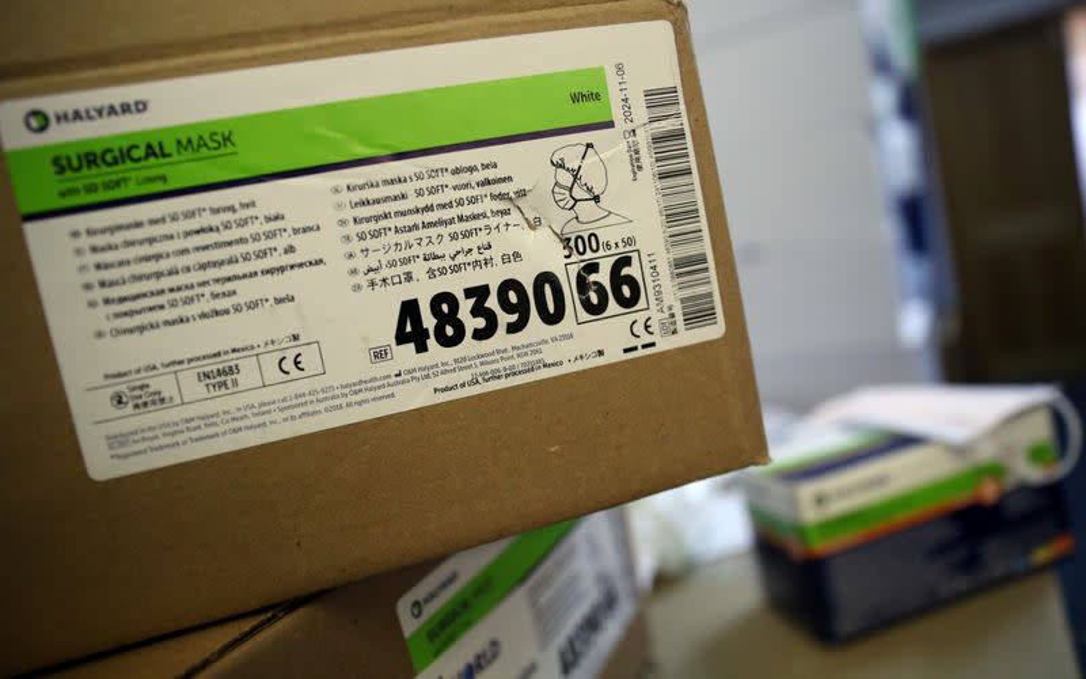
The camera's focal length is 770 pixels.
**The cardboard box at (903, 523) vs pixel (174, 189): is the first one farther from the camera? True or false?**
true

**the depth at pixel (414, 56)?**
around 0.246 meters

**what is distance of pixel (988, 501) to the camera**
around 0.459 meters

